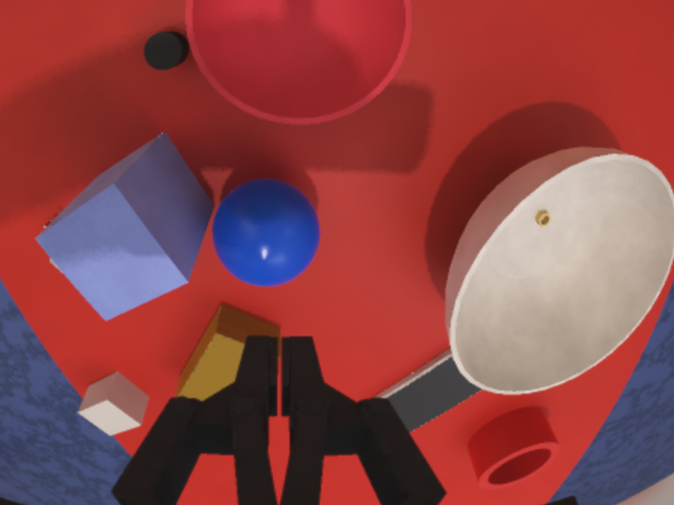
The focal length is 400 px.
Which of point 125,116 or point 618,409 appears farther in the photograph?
point 618,409

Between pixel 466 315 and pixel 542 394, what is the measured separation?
0.207 metres

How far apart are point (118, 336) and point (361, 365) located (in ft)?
0.633

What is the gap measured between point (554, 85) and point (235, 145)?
0.195 m

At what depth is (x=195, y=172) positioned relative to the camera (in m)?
0.215

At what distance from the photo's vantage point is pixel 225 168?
0.709 ft

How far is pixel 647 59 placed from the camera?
20.1cm

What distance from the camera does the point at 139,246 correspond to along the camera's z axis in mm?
151

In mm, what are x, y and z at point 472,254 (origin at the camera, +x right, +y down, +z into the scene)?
(66, 1, 187)

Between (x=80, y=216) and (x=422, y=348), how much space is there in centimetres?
25.9

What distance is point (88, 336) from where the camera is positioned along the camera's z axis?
0.891ft

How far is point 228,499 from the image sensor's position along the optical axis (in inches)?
17.25

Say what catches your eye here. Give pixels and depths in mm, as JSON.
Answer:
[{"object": "phone", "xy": [428, 391], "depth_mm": 329}, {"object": "cap", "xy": [166, 50], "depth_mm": 163}, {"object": "block", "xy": [131, 229], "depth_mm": 147}, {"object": "bowl", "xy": [299, 41], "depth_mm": 181}, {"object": "ball", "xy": [266, 232], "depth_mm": 181}, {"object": "nut", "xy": [545, 220], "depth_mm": 252}]

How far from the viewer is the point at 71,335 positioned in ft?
0.884

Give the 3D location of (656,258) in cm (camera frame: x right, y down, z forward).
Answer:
(22.1, 0.5, 21.8)

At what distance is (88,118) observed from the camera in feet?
0.616
